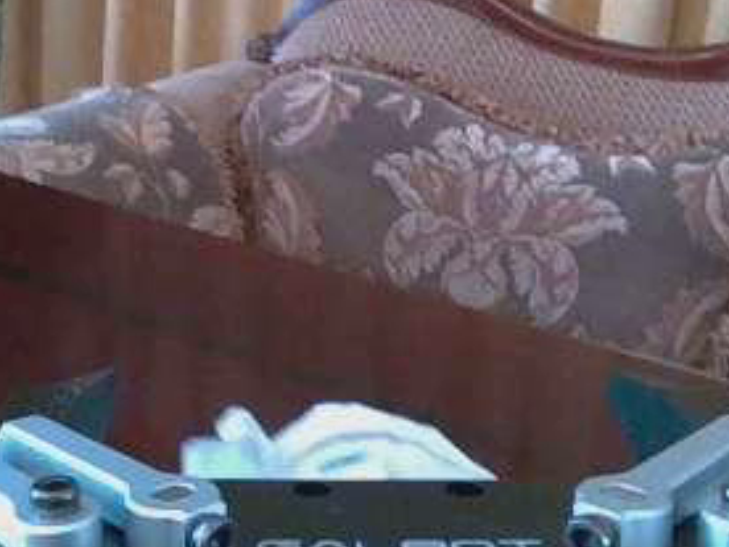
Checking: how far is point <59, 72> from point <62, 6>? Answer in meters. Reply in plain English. The distance separating point <59, 72> and point <62, 6> is roughly 0.17 metres.
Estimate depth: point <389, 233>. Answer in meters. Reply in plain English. The distance from the camera to point <389, 233> comes out to 1.34 metres.
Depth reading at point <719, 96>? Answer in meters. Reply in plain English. Point <719, 96> sits 1.37 metres from the camera.
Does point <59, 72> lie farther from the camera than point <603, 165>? Yes.
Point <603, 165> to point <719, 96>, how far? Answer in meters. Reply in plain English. The segment joining point <603, 165> and point <719, 96> has a length of 0.21 metres.
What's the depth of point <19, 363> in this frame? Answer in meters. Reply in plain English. Seen from the camera, point <19, 363> lies at a depth of 0.29 metres.
